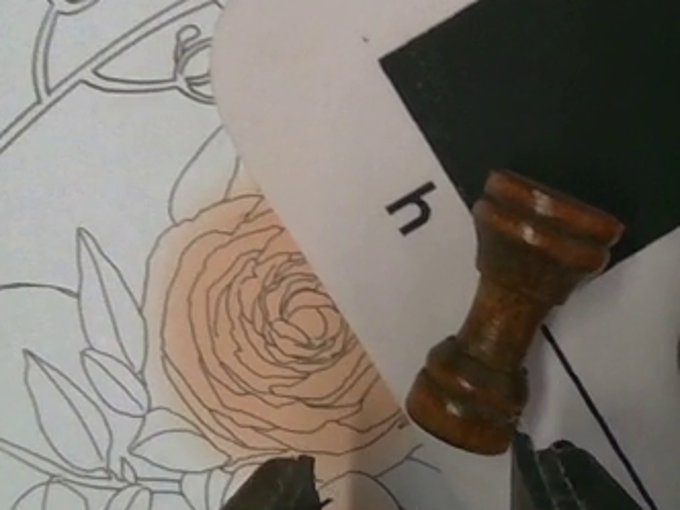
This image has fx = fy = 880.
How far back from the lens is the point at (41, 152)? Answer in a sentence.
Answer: It's roughly 11.4cm from the lens.
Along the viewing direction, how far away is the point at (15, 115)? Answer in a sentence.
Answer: It's roughly 11.4cm from the lens.
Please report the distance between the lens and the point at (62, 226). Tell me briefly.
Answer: 11.5cm.
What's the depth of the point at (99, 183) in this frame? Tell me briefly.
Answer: Around 11.4cm.
